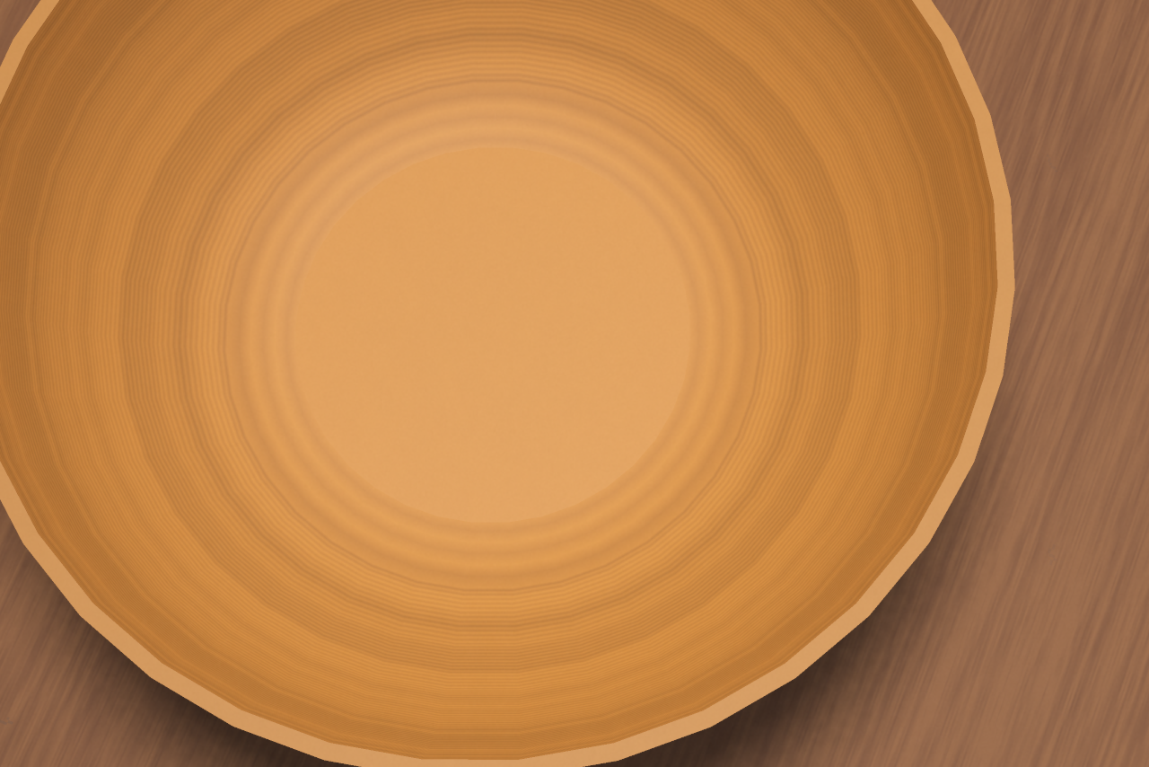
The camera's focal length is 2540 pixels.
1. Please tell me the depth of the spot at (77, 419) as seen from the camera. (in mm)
467 millimeters.
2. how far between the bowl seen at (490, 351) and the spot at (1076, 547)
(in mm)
119 millimeters.
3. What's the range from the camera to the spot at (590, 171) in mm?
505 millimeters.
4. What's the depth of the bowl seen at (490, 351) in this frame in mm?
494 millimeters.
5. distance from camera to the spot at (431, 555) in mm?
481 millimeters.
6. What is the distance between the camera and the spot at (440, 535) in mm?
483 millimeters.
